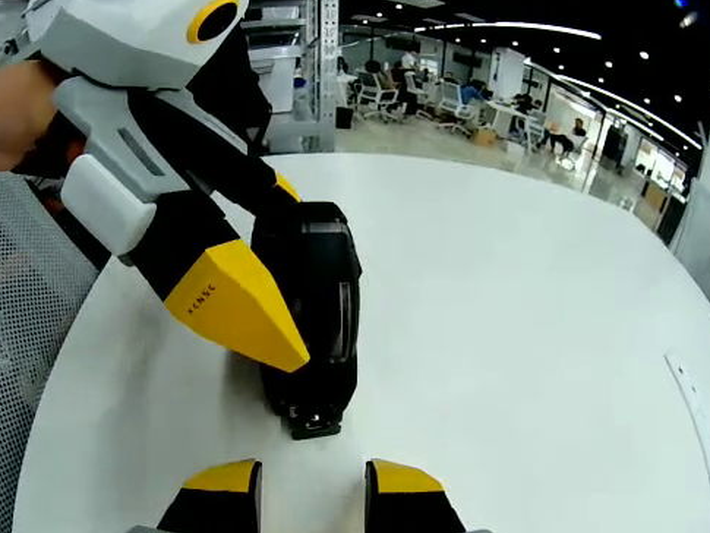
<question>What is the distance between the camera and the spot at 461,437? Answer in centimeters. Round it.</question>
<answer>14</answer>
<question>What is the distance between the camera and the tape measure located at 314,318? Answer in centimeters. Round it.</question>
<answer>12</answer>
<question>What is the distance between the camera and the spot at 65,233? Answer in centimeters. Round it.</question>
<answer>20</answer>
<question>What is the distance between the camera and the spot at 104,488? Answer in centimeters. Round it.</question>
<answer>9</answer>
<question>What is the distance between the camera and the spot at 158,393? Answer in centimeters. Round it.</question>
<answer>14</answer>
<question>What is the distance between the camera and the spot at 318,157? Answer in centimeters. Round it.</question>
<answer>48</answer>
